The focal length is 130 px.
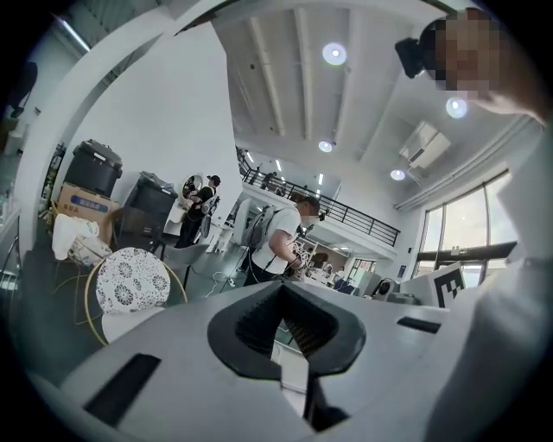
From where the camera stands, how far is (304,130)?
516.8 cm

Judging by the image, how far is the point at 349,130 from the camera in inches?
161.00

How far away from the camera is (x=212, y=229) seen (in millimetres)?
2722

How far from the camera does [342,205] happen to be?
5.198 m

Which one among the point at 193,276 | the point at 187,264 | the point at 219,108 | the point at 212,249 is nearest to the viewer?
the point at 187,264

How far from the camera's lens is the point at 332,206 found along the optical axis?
17.778 ft

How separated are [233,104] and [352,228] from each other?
7406mm

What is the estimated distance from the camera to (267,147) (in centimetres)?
600.4

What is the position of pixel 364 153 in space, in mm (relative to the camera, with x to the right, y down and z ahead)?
(3502, -2725, 4503)

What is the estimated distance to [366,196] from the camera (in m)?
5.156

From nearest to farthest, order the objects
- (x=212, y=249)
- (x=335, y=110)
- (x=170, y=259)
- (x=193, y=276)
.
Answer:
1. (x=170, y=259)
2. (x=193, y=276)
3. (x=212, y=249)
4. (x=335, y=110)

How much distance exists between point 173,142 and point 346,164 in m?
6.028

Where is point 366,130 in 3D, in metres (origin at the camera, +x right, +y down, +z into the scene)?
(3.172, -3.211, 3.675)

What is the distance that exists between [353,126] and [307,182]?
3.050 meters

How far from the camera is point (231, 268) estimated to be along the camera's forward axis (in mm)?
2667

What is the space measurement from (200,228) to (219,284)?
3.256 ft

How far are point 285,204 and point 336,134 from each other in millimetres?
3511

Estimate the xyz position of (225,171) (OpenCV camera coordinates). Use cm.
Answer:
(-129.1, -116.4, 294.6)

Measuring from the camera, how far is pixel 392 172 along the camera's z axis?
3.371 meters

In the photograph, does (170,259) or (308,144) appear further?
(308,144)

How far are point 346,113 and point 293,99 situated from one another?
202.5 cm

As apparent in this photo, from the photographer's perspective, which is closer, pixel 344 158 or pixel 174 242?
pixel 174 242
